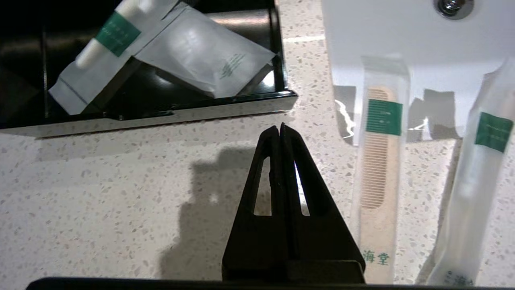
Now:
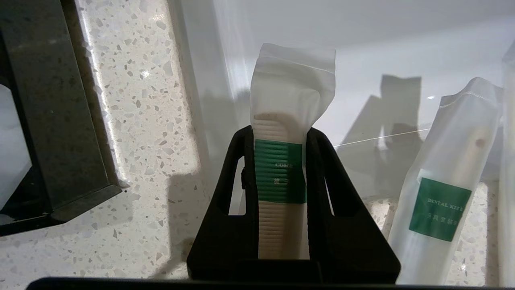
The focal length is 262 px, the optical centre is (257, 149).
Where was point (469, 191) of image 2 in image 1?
[512, 122]
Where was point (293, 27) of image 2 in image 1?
[360, 48]
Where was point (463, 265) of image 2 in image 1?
[512, 177]
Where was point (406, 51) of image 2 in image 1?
[442, 72]
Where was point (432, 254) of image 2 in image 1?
[491, 163]
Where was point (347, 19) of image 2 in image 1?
[398, 46]
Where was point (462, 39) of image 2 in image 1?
[482, 66]
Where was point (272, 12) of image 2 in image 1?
[345, 37]
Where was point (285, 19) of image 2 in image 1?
[354, 42]
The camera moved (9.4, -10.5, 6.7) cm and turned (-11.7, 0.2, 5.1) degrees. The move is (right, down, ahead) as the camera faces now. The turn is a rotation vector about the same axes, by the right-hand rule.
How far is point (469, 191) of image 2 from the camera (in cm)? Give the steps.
Same point in image 1: (512, 122)
Lens distortion: small
Without the rotation = (512, 122) rotated by (11.7, -0.2, -5.1) degrees = (518, 42)
Disparity in y = 42 − 191 = -149 px
Pixels from centre = 42 − 149 = -107 px
Depth = (focal length × move down − pixels from centre × move ahead) / disparity = (262 × (-10.5) − (-107) × 6.7) / (-149) = (-2751 − (-716.9)) / (-149) = -2034.1 / (-149) = 13.7 cm
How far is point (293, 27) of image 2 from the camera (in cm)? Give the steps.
Same point in image 1: (360, 48)
Lens distortion: small
Without the rotation = (360, 48) rotated by (11.7, -0.2, -5.1) degrees = (358, -30)
Disparity in x = 358 − 293 = 65 px
Pixels from centre = 358 − 257 = 101 px
Depth = (focal length × move right − pixels from centre × move ahead) / disparity = (262 × 9.4 − 101 × 6.7) / 65 = (2462.8 − 676.7) / 65 = 1786.1 / 65 = 27.5 cm
